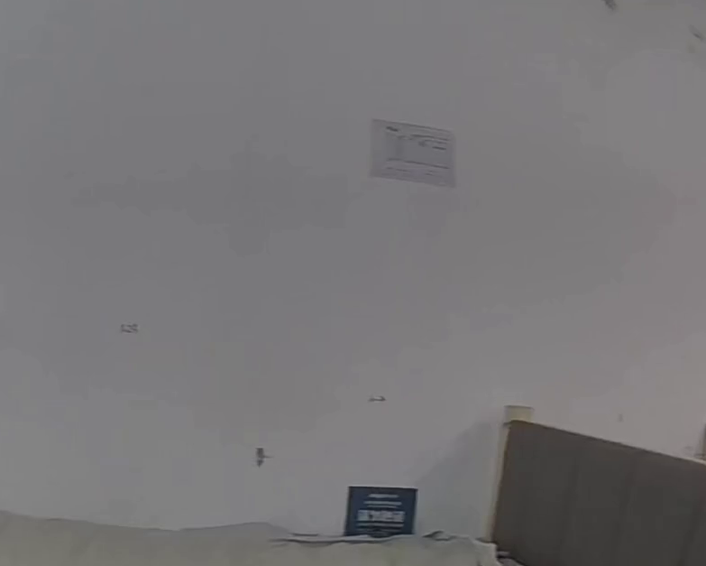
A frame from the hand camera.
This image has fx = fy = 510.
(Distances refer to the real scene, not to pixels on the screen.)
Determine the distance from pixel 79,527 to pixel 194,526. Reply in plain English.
About 0.9 ft.

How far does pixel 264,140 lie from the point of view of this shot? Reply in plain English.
Pixel 264,140 sits about 4.2 ft away.

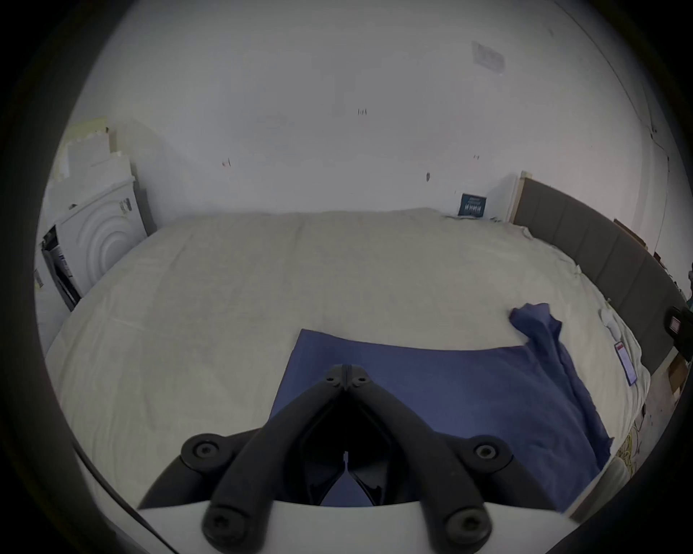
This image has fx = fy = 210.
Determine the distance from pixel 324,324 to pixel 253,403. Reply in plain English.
About 0.6 ft.

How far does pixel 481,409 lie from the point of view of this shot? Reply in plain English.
Pixel 481,409 sits about 0.7 ft away.

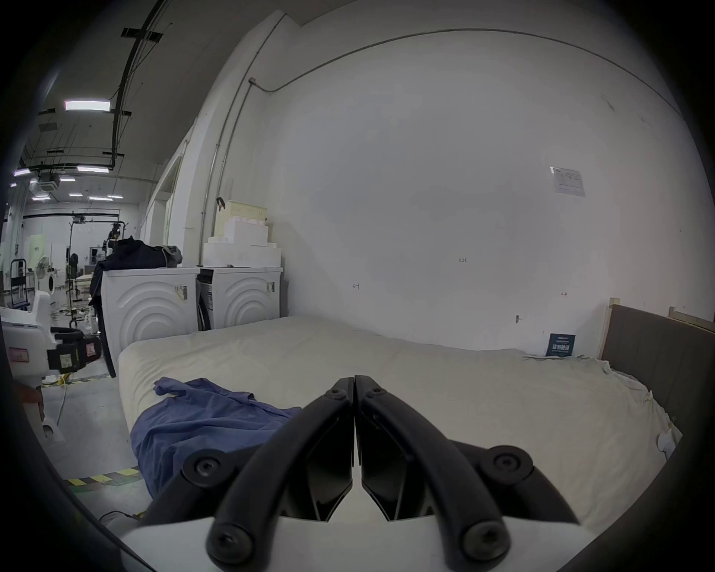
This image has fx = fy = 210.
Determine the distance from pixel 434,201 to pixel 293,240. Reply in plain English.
About 3.6 ft.

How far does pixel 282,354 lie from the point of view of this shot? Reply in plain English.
Pixel 282,354 sits about 2.6 ft away.

